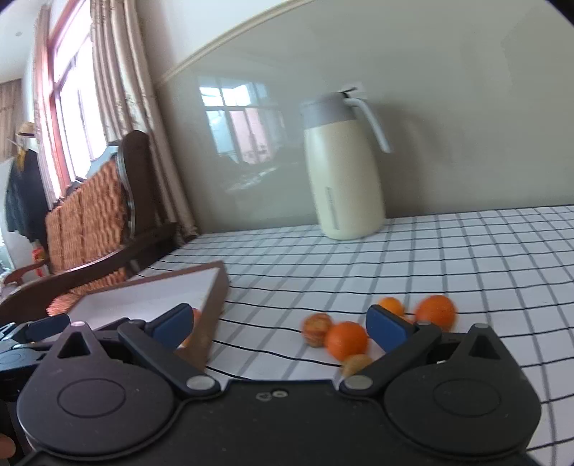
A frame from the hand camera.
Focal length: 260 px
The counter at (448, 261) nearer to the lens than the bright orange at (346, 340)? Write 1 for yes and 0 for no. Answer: 0
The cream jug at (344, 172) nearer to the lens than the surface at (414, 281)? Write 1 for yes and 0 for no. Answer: 0
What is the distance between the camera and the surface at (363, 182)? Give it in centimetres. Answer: around 45.2 cm
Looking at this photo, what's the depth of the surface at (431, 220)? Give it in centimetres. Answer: around 46.8 cm
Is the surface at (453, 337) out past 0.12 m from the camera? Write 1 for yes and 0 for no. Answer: 0
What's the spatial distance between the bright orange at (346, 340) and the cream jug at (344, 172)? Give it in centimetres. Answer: around 31.6 cm
